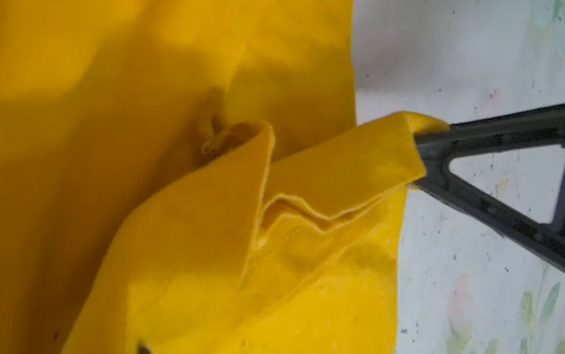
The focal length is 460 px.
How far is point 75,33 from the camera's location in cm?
10.8

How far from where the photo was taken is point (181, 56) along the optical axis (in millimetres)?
136

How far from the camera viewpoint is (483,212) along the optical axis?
8.30 inches

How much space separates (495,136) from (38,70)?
17.0 cm

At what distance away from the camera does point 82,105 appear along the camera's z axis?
11.6 centimetres

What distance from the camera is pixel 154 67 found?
5.17 inches

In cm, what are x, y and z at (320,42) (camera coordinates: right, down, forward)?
(1.4, -5.3, 20.4)

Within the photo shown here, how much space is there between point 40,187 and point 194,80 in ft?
0.184

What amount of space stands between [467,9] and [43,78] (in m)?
0.298

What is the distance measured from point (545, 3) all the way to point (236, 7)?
1.199 feet

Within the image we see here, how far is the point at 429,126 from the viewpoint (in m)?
0.207

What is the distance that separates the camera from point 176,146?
14.2cm

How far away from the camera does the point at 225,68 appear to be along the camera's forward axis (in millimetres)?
150

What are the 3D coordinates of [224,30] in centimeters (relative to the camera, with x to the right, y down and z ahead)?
(-1.8, -4.3, 14.6)

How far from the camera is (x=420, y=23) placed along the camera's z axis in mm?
295

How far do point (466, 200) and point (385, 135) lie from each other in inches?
1.68

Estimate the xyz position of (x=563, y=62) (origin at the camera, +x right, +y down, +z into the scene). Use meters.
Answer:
(0.225, -0.097, 0.493)
